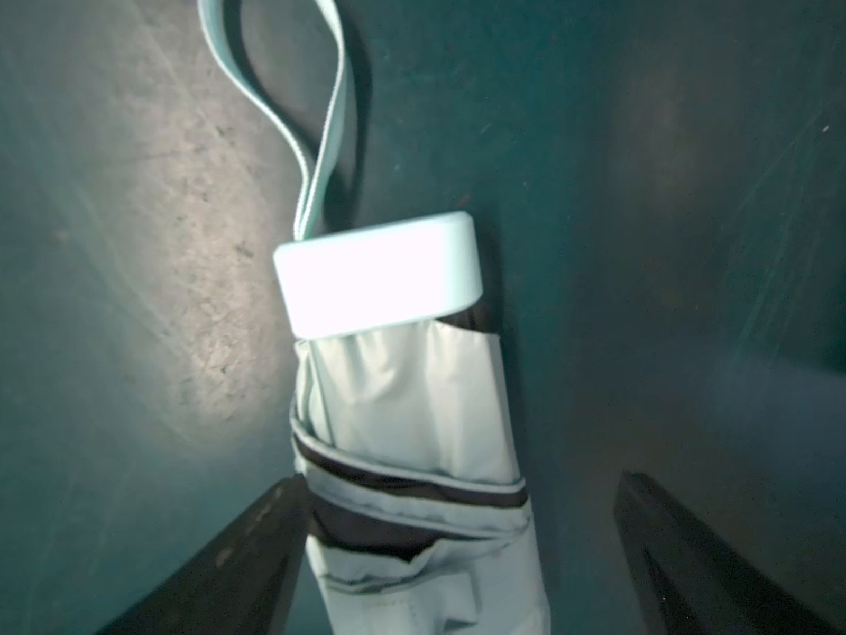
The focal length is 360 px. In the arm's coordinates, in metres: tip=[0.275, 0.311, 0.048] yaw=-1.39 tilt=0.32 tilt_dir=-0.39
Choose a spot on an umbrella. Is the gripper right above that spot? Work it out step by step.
Umbrella: pixel (421, 543)
Where the gripper would land: (455, 488)
Offset right in the picture ≈ -0.011 m
Offset up in the picture ≈ -0.015 m
Picture right, in the arm's axes = (cos(yaw), sin(yaw)) = (cos(-1.39), sin(-1.39)) = (0.180, -0.984)
Picture up, in the arm's axes = (-sin(yaw), cos(yaw)) = (0.984, 0.180)
Move = offset right * picture right + offset up * picture up = -0.011 * (0.180, -0.984) + (-0.015) * (0.984, 0.180) = (-0.017, 0.008) m
New position = tip + move = (0.275, 0.311) + (-0.017, 0.008) = (0.258, 0.319) m
Length of the move = sqrt((-0.017)^2 + 0.008^2) = 0.019 m
Lined up (within 0.02 m)? 0.019 < 0.02, so yes
